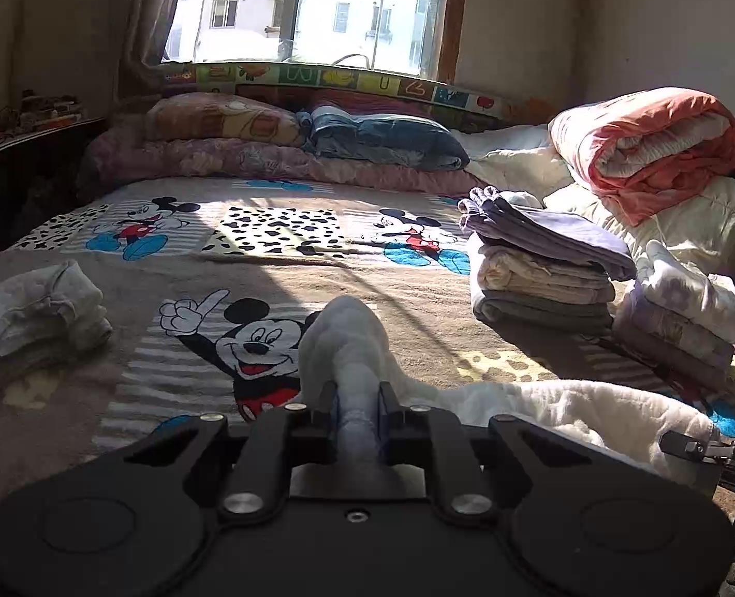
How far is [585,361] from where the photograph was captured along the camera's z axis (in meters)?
0.487

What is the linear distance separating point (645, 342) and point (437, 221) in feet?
1.950

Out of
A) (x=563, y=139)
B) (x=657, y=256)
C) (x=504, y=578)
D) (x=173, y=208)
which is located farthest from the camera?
(x=563, y=139)

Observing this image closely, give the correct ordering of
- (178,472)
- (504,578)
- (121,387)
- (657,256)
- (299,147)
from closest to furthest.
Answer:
(504,578)
(178,472)
(121,387)
(657,256)
(299,147)

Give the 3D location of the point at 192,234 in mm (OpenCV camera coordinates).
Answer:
(-348, -129, 708)

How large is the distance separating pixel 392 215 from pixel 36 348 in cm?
82.6

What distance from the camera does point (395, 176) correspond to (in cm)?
122.1

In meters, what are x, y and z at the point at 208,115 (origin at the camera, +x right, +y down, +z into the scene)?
(-0.538, -0.626, 1.134)

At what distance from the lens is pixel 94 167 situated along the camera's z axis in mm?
1051

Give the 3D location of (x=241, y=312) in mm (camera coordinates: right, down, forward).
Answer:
(-165, 18, 491)

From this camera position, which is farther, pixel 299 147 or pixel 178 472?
pixel 299 147

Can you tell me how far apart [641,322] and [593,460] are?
0.591 metres

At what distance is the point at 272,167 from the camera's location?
1.141 meters

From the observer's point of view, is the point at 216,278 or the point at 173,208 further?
the point at 173,208

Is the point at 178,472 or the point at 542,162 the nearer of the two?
the point at 178,472

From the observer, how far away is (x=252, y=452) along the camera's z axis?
0.077 m

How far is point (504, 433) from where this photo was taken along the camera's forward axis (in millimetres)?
88

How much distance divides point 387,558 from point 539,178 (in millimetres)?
1395

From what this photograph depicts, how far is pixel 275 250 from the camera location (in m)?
0.676

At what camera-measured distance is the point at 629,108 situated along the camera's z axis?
0.801 meters

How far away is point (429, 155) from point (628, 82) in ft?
3.638

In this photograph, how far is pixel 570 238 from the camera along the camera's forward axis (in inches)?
19.47

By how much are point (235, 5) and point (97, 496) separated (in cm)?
188.5
